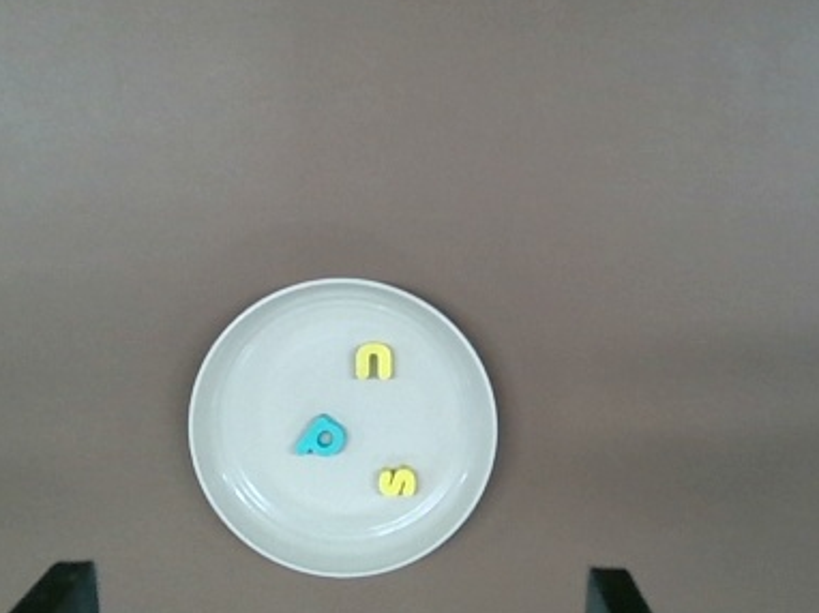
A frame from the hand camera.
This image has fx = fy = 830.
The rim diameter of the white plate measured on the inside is 18.7 cm.
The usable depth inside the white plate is 1.6 cm.
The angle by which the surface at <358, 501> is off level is 2 deg.
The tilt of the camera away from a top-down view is 8 deg.
